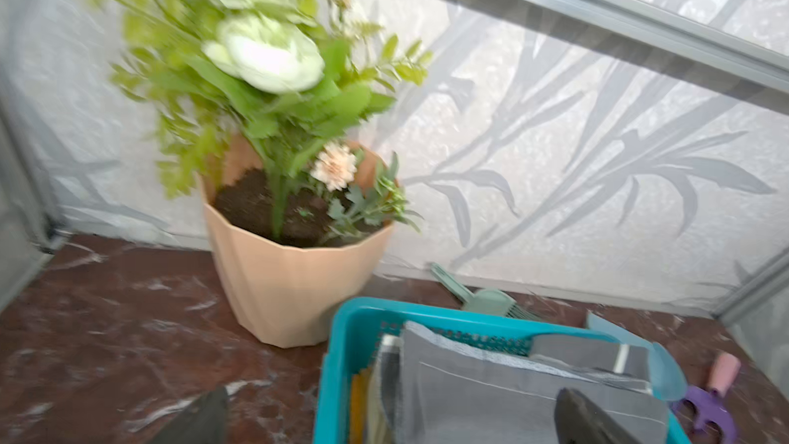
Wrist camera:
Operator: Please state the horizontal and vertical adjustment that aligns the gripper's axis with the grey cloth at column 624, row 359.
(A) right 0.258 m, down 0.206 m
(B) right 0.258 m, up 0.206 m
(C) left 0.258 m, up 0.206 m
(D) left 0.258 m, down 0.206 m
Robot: A
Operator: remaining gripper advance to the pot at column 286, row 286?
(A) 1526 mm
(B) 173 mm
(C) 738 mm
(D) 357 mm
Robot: B
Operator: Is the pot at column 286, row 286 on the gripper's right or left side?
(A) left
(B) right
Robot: A
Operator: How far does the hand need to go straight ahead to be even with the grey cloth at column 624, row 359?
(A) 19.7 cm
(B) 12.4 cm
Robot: A
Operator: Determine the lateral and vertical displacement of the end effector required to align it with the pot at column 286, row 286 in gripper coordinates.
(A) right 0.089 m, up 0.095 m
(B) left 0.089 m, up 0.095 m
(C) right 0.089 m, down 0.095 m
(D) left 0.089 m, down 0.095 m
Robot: D
